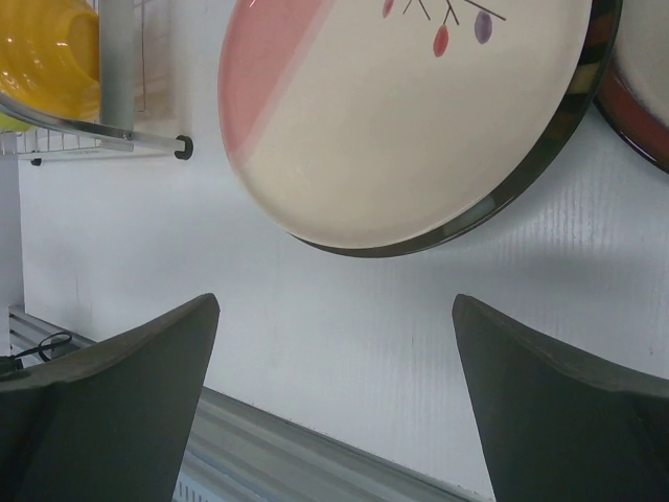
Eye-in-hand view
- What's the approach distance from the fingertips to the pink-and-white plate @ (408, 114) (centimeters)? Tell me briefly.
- Close to 10.2 centimeters.
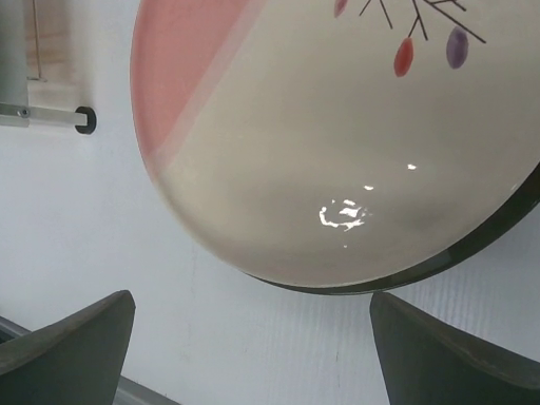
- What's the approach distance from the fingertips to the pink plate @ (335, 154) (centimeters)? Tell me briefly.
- Close to 7.1 centimeters.
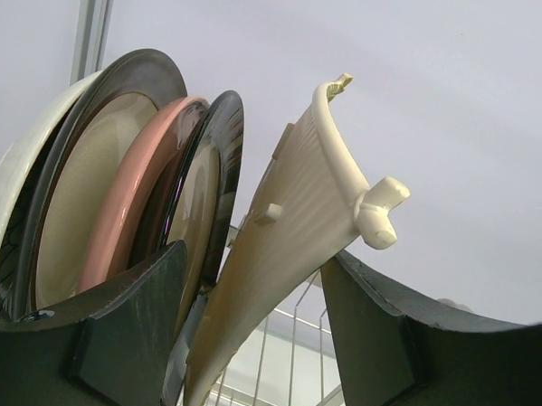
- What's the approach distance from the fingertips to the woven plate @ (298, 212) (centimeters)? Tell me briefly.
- Close to 1.2 centimeters.
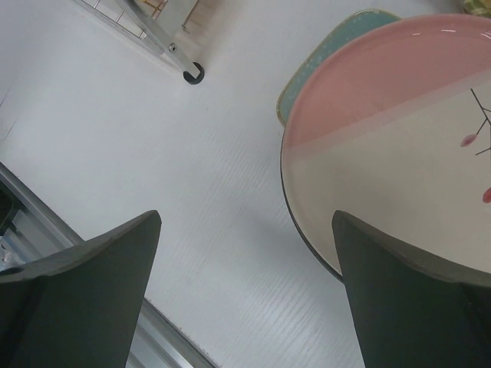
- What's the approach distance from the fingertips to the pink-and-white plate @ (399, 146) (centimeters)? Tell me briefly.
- Close to 7.9 centimeters.
